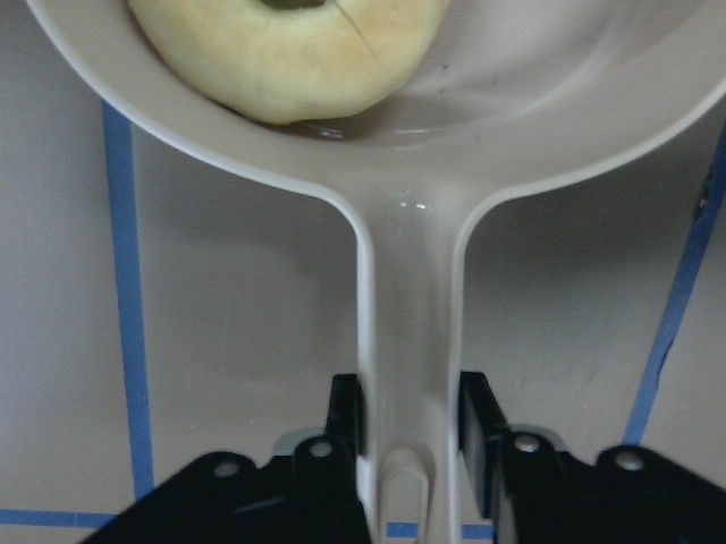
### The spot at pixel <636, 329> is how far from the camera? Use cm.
Around 24.3 centimeters.

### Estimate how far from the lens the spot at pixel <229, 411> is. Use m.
Around 0.247 meters.

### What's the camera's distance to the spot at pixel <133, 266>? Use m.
Around 0.219 meters.

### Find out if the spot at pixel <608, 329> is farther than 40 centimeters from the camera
No.

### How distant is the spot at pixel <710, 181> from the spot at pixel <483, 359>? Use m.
Around 0.121 meters.

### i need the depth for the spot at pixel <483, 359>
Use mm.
Around 245 millimeters.

